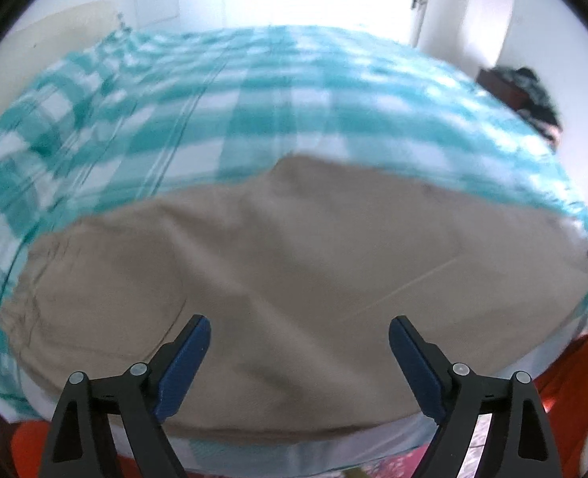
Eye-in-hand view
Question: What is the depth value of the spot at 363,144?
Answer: 32.7 cm.

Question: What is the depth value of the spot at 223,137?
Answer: 32.8 cm.

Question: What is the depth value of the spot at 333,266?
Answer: 19.5 cm.

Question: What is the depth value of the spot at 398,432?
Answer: 12.6 cm.

